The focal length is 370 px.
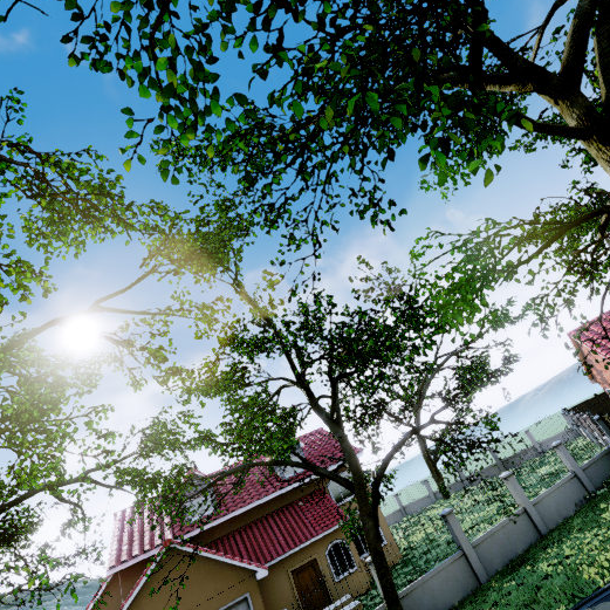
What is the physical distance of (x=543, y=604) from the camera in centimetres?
1073

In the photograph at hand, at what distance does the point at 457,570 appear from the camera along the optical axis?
581 inches

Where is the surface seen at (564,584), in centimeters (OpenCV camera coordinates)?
(755, 805, 1128)

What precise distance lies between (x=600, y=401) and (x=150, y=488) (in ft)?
123

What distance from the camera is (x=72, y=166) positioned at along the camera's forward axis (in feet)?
27.6

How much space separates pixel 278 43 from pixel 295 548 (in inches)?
911

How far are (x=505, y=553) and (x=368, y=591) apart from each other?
27.4 ft

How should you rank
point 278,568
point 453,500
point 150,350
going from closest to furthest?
point 150,350
point 278,568
point 453,500

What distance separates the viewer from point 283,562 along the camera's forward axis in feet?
67.6

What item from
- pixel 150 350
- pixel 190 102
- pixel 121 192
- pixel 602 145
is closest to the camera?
pixel 190 102

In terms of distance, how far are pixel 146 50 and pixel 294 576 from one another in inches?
927

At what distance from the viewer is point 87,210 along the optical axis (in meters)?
9.44

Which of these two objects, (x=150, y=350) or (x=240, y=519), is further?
(x=240, y=519)

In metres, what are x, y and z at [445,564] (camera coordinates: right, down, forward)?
(5.33, 9.75, 14.76)

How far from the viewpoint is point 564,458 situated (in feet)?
59.9

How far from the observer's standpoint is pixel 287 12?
3.35 meters

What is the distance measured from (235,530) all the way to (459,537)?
42.8 feet

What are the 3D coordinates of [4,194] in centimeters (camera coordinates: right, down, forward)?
(-682, -254, 849)

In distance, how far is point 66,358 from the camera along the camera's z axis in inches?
564

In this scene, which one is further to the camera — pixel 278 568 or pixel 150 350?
pixel 278 568

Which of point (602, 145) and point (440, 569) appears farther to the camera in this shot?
point (440, 569)

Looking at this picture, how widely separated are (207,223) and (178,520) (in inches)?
738

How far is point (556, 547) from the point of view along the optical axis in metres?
14.2
